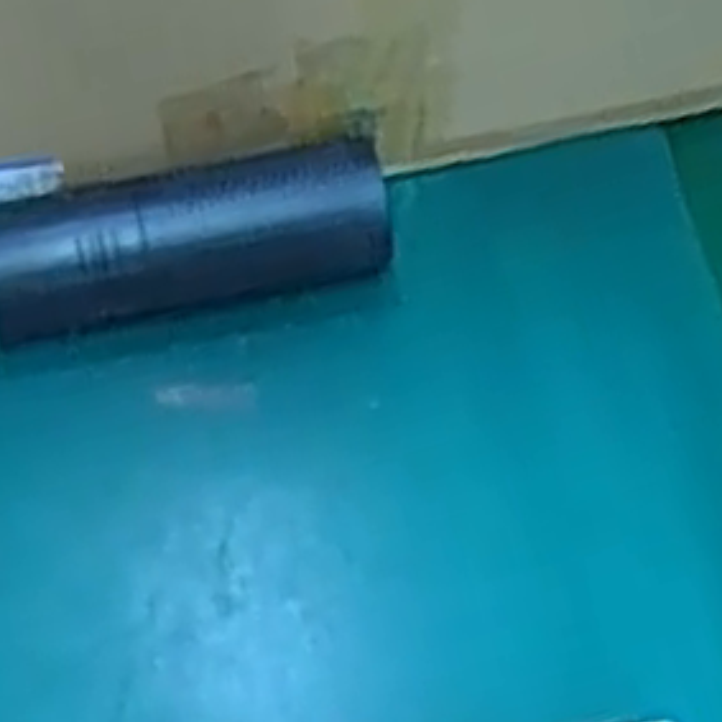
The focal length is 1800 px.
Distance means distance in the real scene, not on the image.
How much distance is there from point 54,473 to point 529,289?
0.664ft

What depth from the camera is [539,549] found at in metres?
0.666

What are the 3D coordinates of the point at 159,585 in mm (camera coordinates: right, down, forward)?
(-74, 82, 661)

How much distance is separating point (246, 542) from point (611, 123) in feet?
0.809

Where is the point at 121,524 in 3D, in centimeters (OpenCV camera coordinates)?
(-9.0, 6.1, 67.5)

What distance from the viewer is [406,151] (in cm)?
76.0

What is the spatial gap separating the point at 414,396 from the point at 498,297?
56mm

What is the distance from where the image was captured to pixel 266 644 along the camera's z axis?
65.5cm

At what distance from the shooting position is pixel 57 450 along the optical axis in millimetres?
694

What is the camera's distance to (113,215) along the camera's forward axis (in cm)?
70.5

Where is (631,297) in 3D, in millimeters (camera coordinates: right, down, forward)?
(105, -26, 720)

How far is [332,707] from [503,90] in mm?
260

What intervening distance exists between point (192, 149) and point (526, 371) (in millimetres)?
159

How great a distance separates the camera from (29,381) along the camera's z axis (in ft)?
2.338

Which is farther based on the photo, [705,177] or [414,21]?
[705,177]

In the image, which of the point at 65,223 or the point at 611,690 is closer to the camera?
the point at 611,690

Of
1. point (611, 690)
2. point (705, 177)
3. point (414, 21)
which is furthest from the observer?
point (705, 177)

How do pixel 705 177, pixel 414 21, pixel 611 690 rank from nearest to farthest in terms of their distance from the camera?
pixel 611 690 < pixel 414 21 < pixel 705 177

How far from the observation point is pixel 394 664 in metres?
0.650

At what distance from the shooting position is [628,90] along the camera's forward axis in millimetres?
760

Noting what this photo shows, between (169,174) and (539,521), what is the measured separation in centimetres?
19.8

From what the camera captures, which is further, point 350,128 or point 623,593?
point 350,128

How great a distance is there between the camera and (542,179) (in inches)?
30.23
